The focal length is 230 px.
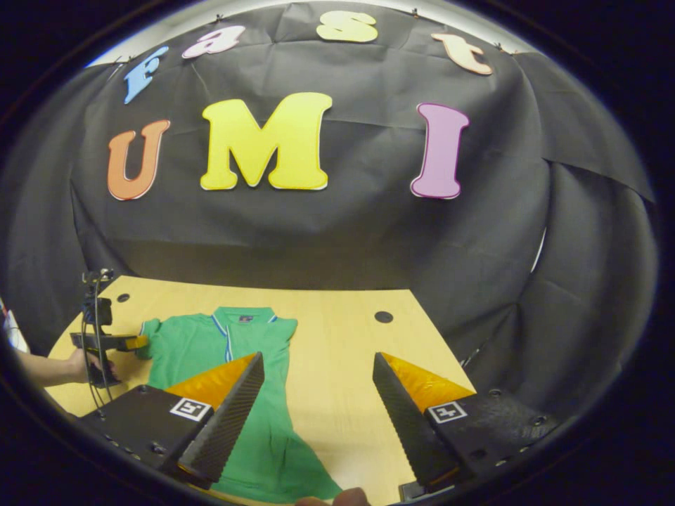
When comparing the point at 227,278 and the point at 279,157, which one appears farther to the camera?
the point at 227,278

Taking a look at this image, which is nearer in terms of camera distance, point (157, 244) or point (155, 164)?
point (155, 164)

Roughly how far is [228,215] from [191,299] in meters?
0.306

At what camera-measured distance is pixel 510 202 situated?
56.0cm

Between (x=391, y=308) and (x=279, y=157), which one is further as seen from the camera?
(x=391, y=308)

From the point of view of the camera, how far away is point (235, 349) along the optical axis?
1.317 feet

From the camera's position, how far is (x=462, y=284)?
671mm

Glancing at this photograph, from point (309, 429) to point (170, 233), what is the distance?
0.675m

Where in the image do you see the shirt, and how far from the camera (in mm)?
(200, 348), 376 mm

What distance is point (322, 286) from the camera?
2.306ft

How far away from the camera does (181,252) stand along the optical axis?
57.7 centimetres

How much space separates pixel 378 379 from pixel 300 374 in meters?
0.324

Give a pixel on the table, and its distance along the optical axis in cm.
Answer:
(348, 365), 41.9 cm

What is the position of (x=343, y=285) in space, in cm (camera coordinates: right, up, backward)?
(2.0, -11.8, -71.0)

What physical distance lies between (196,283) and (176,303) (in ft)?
0.442

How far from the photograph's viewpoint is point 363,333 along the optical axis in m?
0.521

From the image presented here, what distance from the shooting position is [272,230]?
57.5 centimetres

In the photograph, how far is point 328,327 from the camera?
1.749 feet

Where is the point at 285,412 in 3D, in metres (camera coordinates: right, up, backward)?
(-0.083, -0.308, -0.284)
